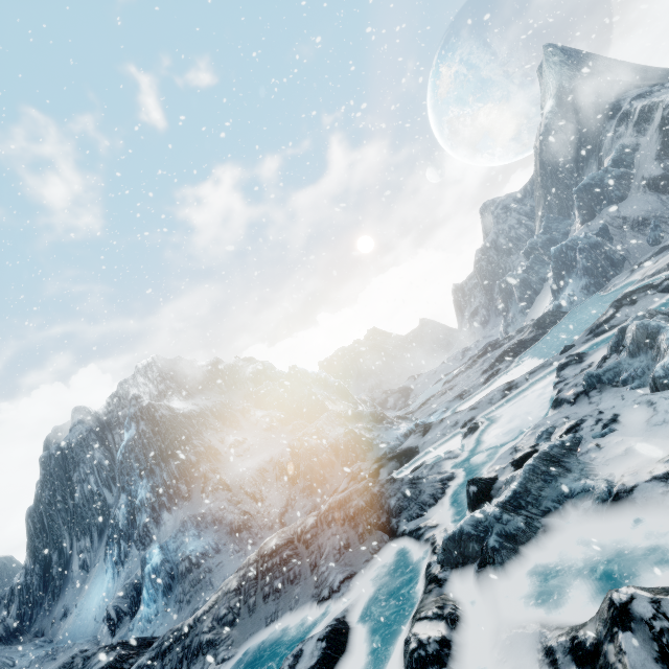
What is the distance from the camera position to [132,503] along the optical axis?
99.9 feet

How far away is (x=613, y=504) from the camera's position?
529cm

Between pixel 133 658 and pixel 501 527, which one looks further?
pixel 133 658

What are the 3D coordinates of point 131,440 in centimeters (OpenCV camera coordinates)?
(-2040, 1065, 3356)

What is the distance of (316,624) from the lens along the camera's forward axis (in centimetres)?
855

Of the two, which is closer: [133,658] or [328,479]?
[133,658]

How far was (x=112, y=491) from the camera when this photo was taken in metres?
37.4

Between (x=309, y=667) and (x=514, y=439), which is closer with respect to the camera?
(x=309, y=667)

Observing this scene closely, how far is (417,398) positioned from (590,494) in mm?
57657

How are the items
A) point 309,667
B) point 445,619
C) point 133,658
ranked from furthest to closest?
1. point 133,658
2. point 309,667
3. point 445,619

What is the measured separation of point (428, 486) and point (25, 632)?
41.3 m

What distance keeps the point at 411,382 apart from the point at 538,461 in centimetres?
7392

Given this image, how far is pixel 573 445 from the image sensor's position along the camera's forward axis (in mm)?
7480

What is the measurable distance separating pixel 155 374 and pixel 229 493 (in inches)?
1153

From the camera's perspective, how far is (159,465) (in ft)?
106

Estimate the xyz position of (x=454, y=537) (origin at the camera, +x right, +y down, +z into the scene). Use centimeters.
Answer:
(243, 413, 679)

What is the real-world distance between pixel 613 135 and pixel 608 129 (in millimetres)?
2662

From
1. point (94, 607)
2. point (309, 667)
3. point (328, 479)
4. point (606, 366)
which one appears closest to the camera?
point (309, 667)

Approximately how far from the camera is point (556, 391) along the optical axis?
1246 cm

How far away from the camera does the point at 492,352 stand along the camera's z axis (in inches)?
1505

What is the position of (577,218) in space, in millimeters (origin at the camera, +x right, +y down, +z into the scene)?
(28813, -13694, 39656)

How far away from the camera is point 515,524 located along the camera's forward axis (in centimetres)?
609

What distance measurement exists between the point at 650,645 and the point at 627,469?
3.77 metres
